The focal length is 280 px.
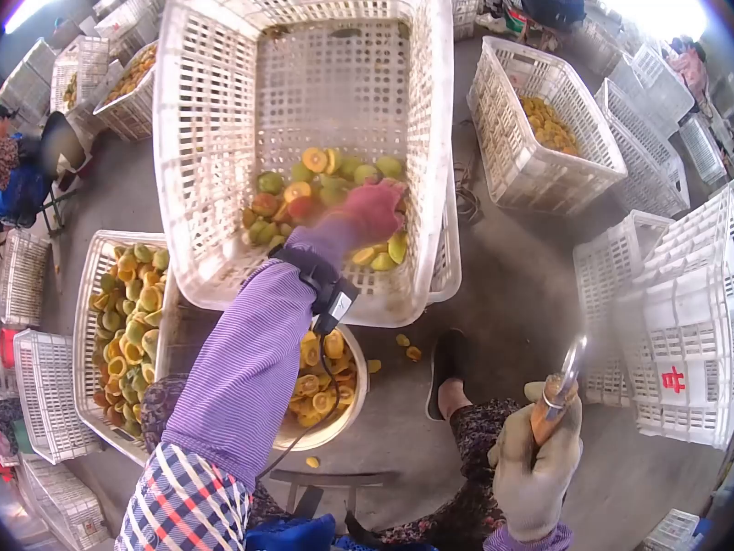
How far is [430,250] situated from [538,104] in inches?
35.63

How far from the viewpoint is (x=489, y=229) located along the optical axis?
0.76m

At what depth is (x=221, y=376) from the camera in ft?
0.58

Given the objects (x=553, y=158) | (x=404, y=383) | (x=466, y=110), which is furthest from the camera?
(x=466, y=110)

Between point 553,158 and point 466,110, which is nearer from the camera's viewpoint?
point 553,158

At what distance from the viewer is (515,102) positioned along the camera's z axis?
20.06 inches

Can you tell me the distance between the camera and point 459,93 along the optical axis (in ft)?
2.78

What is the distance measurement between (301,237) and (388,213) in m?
0.14

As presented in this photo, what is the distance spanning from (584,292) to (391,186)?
681 mm

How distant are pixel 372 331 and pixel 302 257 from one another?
0.44 m

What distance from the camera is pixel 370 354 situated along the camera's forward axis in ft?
2.28

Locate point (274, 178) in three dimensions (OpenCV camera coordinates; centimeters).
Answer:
(-19.0, -20.0, 53.6)

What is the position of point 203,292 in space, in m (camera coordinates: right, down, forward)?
(-0.243, 0.025, 0.369)

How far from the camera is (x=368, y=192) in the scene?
1.283ft

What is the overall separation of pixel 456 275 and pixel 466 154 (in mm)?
567

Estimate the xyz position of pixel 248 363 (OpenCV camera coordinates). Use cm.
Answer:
(-8.9, 6.7, 19.2)

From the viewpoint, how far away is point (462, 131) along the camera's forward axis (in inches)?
31.76

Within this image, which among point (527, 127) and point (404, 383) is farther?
point (404, 383)

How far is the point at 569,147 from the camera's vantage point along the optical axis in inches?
25.29

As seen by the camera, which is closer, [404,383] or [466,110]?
[404,383]

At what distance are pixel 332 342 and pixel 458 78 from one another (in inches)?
40.37

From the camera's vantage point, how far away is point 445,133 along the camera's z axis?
24.7 centimetres

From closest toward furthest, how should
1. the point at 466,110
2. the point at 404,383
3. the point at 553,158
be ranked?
the point at 553,158 → the point at 404,383 → the point at 466,110
